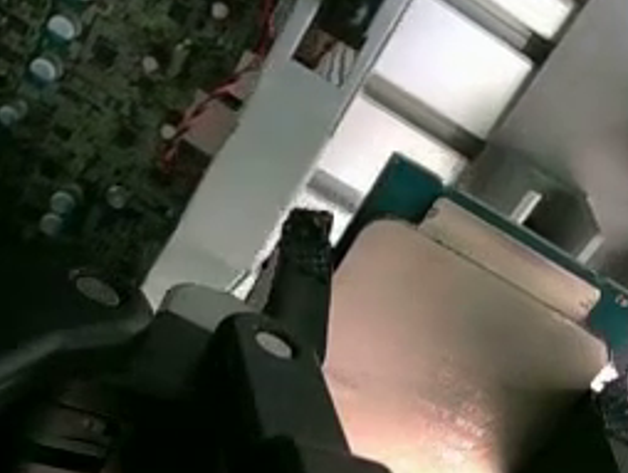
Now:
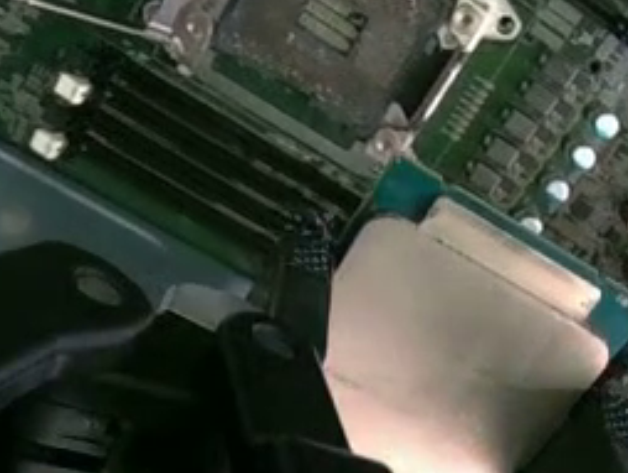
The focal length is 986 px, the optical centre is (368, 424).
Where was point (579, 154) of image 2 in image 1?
out of view
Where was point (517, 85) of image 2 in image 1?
out of view
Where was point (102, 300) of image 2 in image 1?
on the gripper
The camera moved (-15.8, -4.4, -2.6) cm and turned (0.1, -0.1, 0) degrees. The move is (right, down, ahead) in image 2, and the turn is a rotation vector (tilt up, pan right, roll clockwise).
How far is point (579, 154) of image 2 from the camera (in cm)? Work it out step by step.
Same point in image 1: out of view, so can't triangulate
Depth ≈ 31.9 cm
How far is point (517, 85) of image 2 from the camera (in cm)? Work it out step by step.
Same point in image 1: out of view, so can't triangulate
Depth ≈ 31.7 cm
